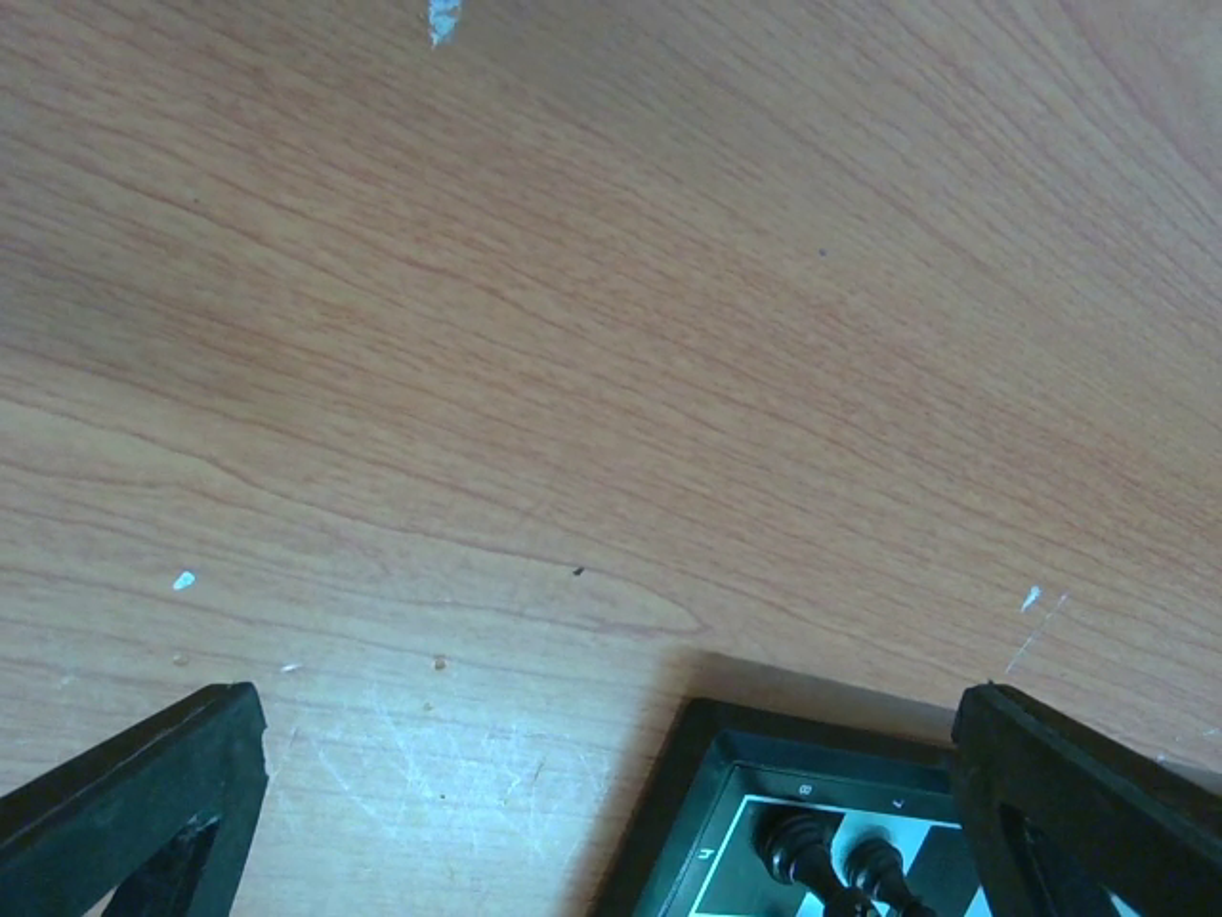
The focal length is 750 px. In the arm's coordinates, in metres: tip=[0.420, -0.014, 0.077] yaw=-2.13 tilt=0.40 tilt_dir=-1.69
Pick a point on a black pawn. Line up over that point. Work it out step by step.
Black pawn: pixel (875, 864)
Where the gripper would land: (498, 556)
Offset right in the picture ~ 0.089 m
Offset up in the picture ~ -0.089 m
Picture right, in the arm's axes = (cos(yaw), sin(yaw)) = (cos(-2.13), sin(-2.13)) = (-0.531, -0.848)
Picture up, in the arm's axes = (-sin(yaw), cos(yaw)) = (0.848, -0.531)
Move = offset right * picture right + offset up * picture up = 0.089 * (-0.531, -0.848) + (-0.089) * (0.848, -0.531) = (-0.123, -0.028) m
Target = tip + move = (0.420, -0.014) + (-0.123, -0.028) = (0.297, -0.042) m
Distance to move = sqrt((-0.123)**2 + (-0.028)**2) = 0.126 m
Lined up before moving (within 0.02 m)? 0.126 >= 0.02, so no
